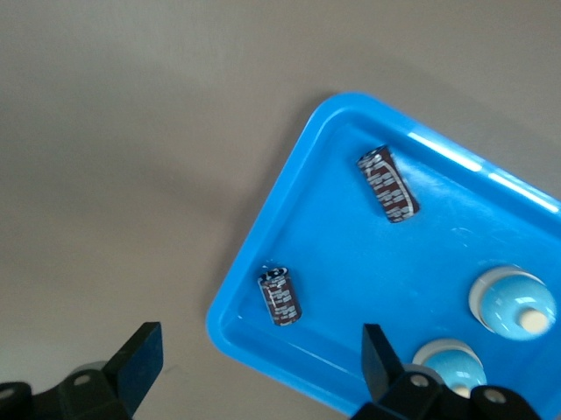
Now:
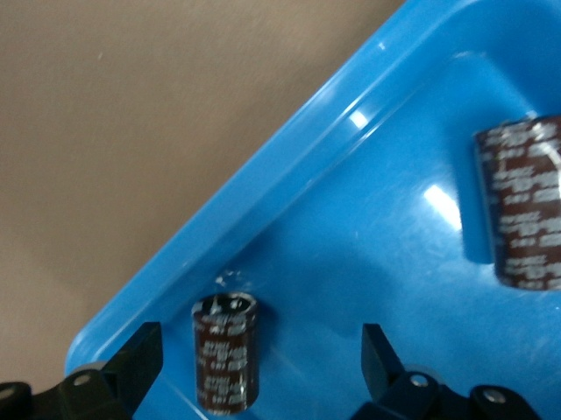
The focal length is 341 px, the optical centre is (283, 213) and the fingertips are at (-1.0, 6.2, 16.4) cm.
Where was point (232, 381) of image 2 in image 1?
[287, 307]
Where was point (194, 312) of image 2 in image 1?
[259, 282]
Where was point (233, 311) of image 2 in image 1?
[277, 276]
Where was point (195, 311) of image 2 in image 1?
[260, 281]
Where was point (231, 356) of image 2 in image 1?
[283, 295]
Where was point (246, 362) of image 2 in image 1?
[290, 296]
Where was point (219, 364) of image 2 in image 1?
[279, 300]
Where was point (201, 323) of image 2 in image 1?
[264, 285]
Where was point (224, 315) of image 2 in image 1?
[274, 278]
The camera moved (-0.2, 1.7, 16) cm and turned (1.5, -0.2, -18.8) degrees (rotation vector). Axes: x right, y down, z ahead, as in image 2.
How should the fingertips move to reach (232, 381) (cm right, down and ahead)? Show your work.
Match in image 1: (287, 307)
Lens distortion: small
Without the rotation = (287, 307) rotated by (-1.5, 0.2, 18.8) degrees = (256, 313)
Parallax in y = 313 − 381 = -68 px
Pixels from centre = 313 − 213 = 100 px
Depth = (focal length × move down − pixels from centre × move ahead) / parallax = (341 × 1.7 − 100 × 16) / (-68) = (579.7 − 1600) / (-68) = -1020.3 / (-68) = 15.0 cm
Right of the camera = (x − centre x) × depth / focal length = (232 − 283) × 15.0 / 341 = -2.2 cm
Down from the camera = (y − centre y) × depth / focal length = (381 − 213) × 15.0 / 341 = 7.4 cm
From the fingertips = (right, down, depth) − fingertips = (-2.2, 7.4, 15.0) − (-1.0, 6.2, 16.4) = (-1.2, 1.2, -1.4) cm
Between the fingers? maybe
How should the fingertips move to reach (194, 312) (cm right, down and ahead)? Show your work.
Match in image 1: (259, 282)
Lens distortion: small
Without the rotation = (259, 282) rotated by (-1.5, 0.2, 18.8) degrees = (238, 280)
Parallax in x = 238 − 194 = 44 px
Pixels from centre = 238 − 283 = -45 px
Depth = (focal length × move right − pixels from centre × move ahead) / parallax = (341 × (-0.2) − (-45) × 16) / 44 = (-68.2 − (-720)) / 44 = 651.8 / 44 = 14.8 cm
Right of the camera = (x − centre x) × depth / focal length = (194 − 283) × 14.8 / 341 = -3.9 cm
Down from the camera = (y − centre y) × depth / focal length = (312 − 213) × 14.8 / 341 = 4.3 cm
From the fingertips = (right, down, depth) − fingertips = (-3.9, 4.3, 14.8) − (-1.0, 6.2, 16.4) = (-2.9, -1.9, -1.6) cm
Between the fingers? no
